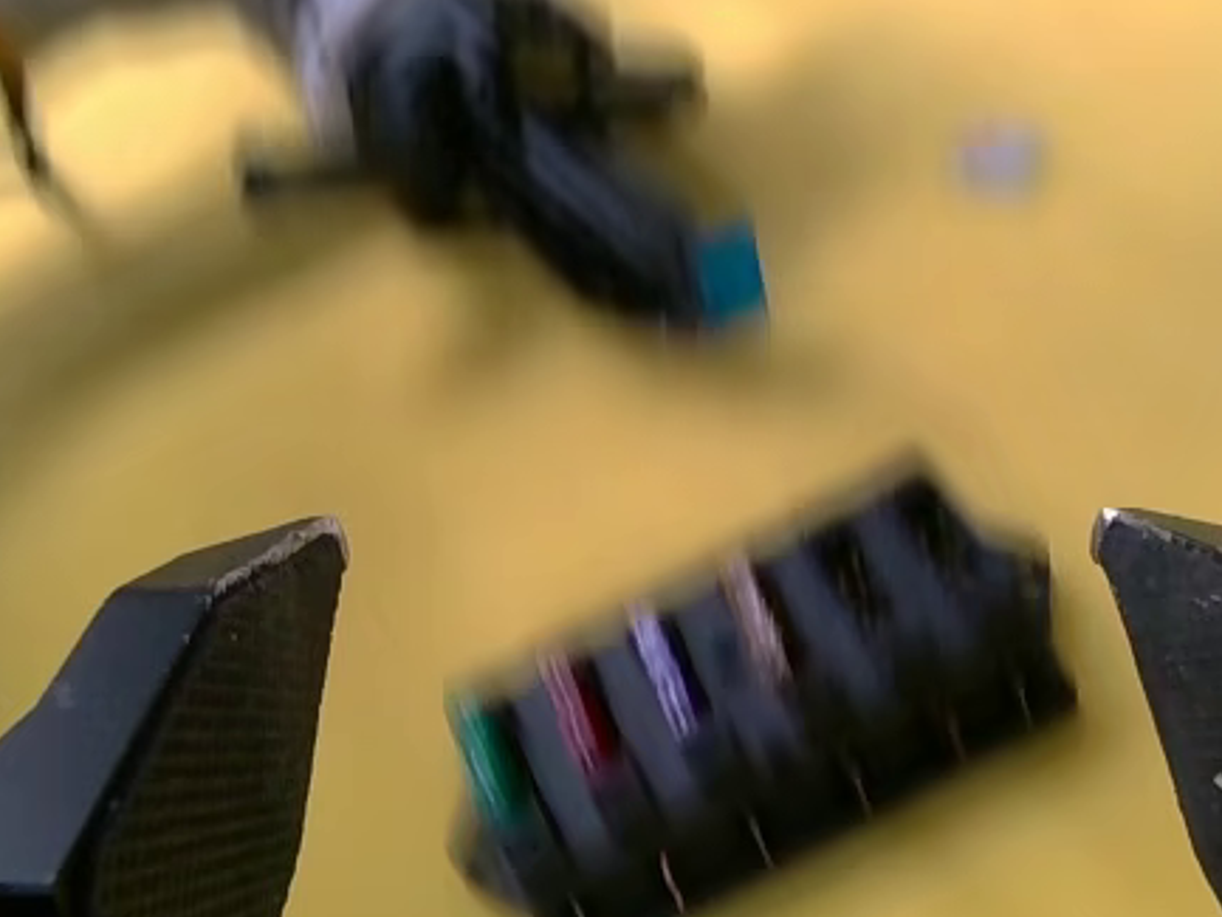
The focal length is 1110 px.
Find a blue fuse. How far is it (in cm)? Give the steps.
Pixel: (732, 292)
Edges: (720, 228), (738, 319)
Size in the image = √((738 - 720)² + (319 - 228)²) = 93 px
True size ≈ 1.9 cm
Depth = focal length · true size / size in the image = 1110 · 1.9 / 93 = 22.7 cm
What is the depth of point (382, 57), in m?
0.239
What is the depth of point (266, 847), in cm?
8.2
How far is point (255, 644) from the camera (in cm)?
8.2
